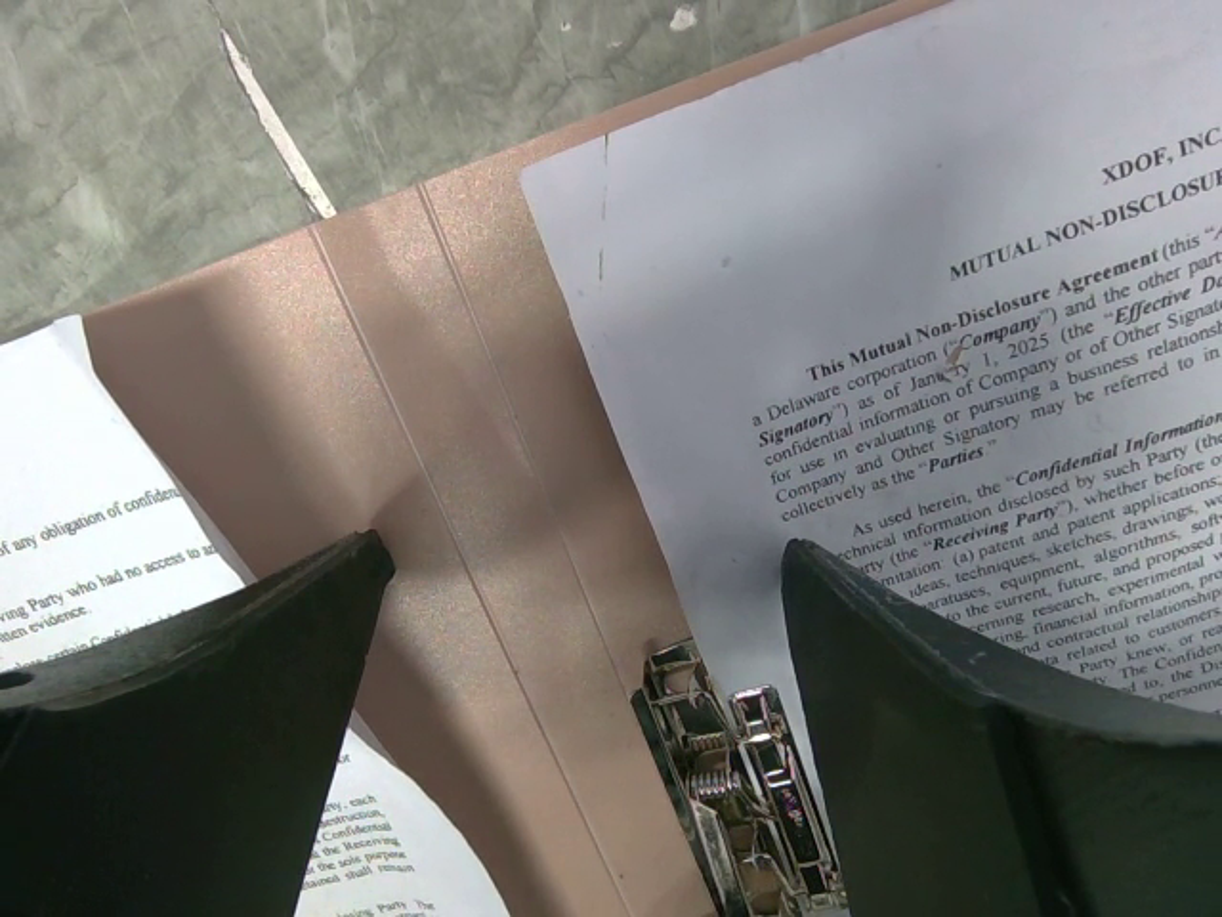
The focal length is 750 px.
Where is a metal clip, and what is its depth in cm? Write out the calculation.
Location: (728, 755)
Edge pixels: (676, 809), (799, 760)
Span in pixels = √((799 - 676)² + (809 - 760)²) = 132 px
Actual span ≈ 3.1 cm
Distance from the camera = focal length × actual span / span in pixels = 750 × 3.1 / 132 = 17.6 cm
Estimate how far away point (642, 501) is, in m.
0.148
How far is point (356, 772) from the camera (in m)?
0.171
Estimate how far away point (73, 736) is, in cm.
6.4
